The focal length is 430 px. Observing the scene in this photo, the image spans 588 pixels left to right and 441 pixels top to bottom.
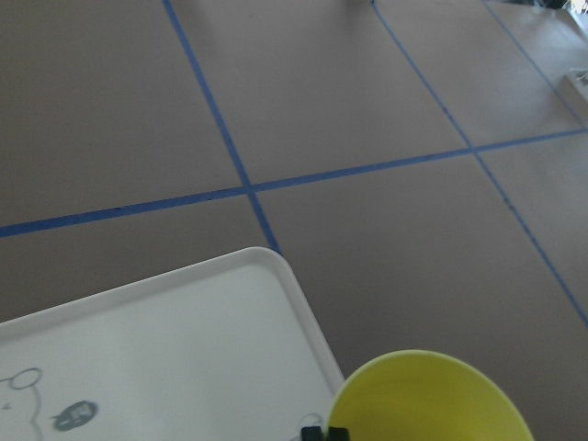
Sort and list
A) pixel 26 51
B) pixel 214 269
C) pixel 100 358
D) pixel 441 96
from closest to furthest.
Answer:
pixel 100 358 → pixel 214 269 → pixel 26 51 → pixel 441 96

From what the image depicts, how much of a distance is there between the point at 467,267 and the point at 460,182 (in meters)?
0.146

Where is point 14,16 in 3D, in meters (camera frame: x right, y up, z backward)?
(-0.305, 0.225, -0.462)

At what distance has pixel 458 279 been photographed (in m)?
0.521

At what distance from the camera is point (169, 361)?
1.132 feet

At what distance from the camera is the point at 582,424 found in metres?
0.479

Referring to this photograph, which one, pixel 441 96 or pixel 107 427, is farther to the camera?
pixel 441 96

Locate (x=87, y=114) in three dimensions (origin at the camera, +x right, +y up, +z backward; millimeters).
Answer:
(-211, 111, -435)

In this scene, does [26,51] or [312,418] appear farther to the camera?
[26,51]

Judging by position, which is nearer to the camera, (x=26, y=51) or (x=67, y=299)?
(x=67, y=299)

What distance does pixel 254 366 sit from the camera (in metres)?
0.370

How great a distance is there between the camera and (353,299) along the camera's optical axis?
0.447 metres

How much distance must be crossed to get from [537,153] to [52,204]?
754 millimetres

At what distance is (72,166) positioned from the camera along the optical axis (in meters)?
0.399

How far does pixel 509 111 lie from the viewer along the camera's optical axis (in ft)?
2.598

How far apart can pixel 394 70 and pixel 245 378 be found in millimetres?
559

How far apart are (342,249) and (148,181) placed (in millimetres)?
216

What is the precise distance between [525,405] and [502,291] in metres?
0.136

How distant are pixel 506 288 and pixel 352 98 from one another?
0.334 m

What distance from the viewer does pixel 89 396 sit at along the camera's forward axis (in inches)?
12.25

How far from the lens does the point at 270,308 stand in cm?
40.3

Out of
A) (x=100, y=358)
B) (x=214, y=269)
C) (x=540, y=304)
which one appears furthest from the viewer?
(x=540, y=304)

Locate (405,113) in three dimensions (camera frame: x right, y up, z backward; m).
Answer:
(0.171, 0.169, -0.657)
